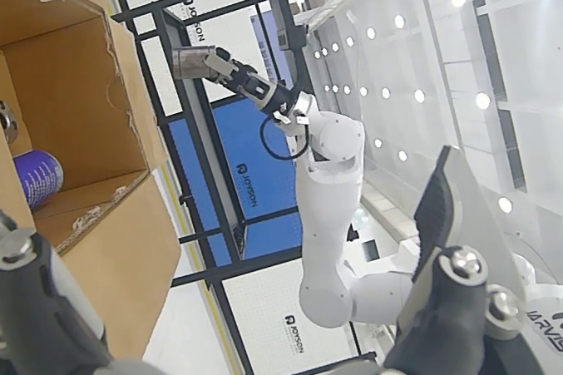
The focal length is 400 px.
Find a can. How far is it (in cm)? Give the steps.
Location: (40, 171)
Edge pixels: (32, 149), (49, 197)
Span in the image = √((49 − 32)² + (197 − 149)²) = 51 px
Actual span ≈ 6.0 cm
Distance from the camera = focal length × actual span ÷ span in the image = 400 × 6.0 ÷ 51 = 47.1 cm
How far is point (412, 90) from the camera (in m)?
5.734
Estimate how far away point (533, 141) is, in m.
3.823
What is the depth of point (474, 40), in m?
4.161
